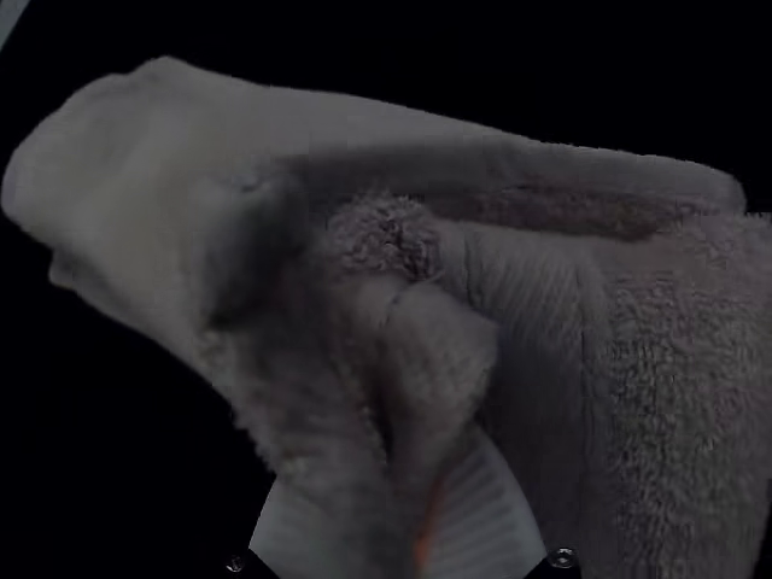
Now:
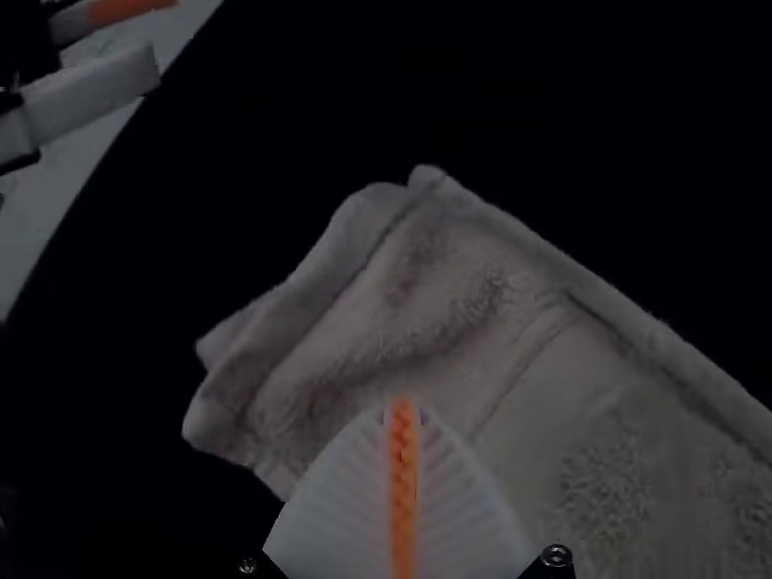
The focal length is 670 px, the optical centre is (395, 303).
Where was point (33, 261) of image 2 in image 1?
out of view
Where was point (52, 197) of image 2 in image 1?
out of view
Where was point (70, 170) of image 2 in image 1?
out of view
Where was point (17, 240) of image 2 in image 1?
out of view
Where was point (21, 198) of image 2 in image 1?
out of view
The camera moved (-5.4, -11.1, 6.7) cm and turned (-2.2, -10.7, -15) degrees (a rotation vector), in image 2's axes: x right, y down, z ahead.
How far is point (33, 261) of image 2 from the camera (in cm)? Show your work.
Same point in image 1: out of view, so can't triangulate
Depth ≈ 47.7 cm
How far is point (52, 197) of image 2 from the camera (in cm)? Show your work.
Same point in image 1: out of view, so can't triangulate
Depth ≈ 48.5 cm
